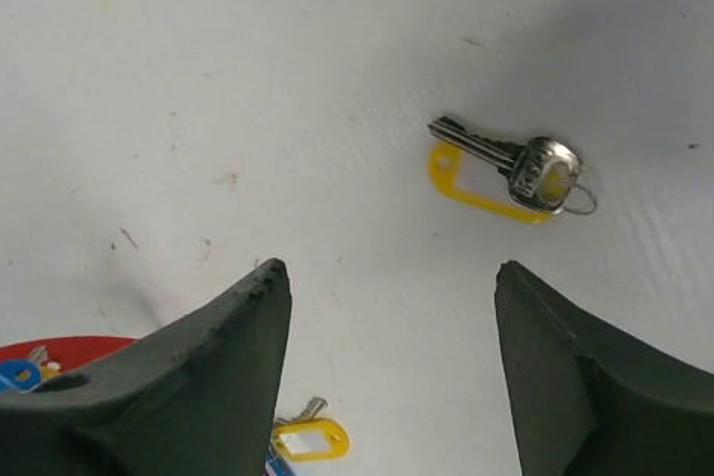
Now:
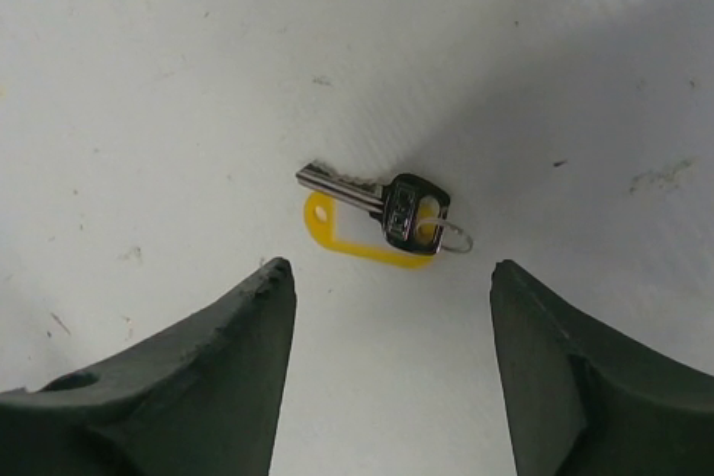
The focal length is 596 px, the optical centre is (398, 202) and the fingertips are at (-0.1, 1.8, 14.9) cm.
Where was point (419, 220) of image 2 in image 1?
[547, 180]
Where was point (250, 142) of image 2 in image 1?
[384, 88]
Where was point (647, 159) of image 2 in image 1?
out of view
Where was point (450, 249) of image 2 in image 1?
[570, 210]
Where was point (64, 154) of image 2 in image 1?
[168, 75]
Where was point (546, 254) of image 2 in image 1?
[666, 223]
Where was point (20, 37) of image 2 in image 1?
out of view
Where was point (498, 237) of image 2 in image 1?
[624, 202]
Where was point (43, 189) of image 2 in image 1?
[136, 107]
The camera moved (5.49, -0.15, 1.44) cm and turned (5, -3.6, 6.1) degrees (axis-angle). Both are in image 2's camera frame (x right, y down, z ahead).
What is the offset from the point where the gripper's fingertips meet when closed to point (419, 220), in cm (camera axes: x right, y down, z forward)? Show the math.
Same point in image 1: (547, 180)
Lens distortion: small
Corrected for the turn = (547, 180) rotated by (-5, 3.6, -6.1) degrees = (587, 214)
Parallax in x = 587 - 419 = 168 px
Pixels from centre = 587 - 398 = 189 px
Depth = (focal length * move right - pixels from centre * move ahead) / parallax = (596 * 5.49 - 189 * 1.44) / 168 = (3272.04 - 272.16) / 168 = 2999.88 / 168 = 17.9 cm
Right of the camera = (x - centre x) * depth / focal length = (419 - 398) * 17.9 / 596 = 0.6 cm
Down from the camera = (y - centre y) * depth / focal length = (220 - 202) * 17.9 / 596 = 0.5 cm
From the fingertips = (right, down, depth) - fingertips = (0.6, 0.5, 17.9) - (-0.1, 1.8, 14.9) = (0.7, -1.3, 3.0) cm
Between the fingers? no
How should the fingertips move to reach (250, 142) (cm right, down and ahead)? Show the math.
Same point in image 1: (384, 88)
Lens distortion: small
Corrected for the turn = (384, 88) rotated by (-5, 3.6, -6.1) degrees = (412, 141)
Parallax in x = 412 - 250 = 162 px
Pixels from centre = 412 - 398 = 14 px
Depth = (focal length * move right - pixels from centre * move ahead) / parallax = (596 * 5.49 - 14 * 1.44) / 162 = (3272.04 - 20.16) / 162 = 3251.88 / 162 = 20.1 cm
Right of the camera = (x - centre x) * depth / focal length = (250 - 398) * 20.1 / 596 = -5.0 cm
Down from the camera = (y - centre y) * depth / focal length = (142 - 202) * 20.1 / 596 = -2.0 cm
From the fingertips = (right, down, depth) - fingertips = (-5.0, -2.0, 20.1) - (-0.1, 1.8, 14.9) = (-4.9, -3.8, 5.2) cm
Between the fingers? no
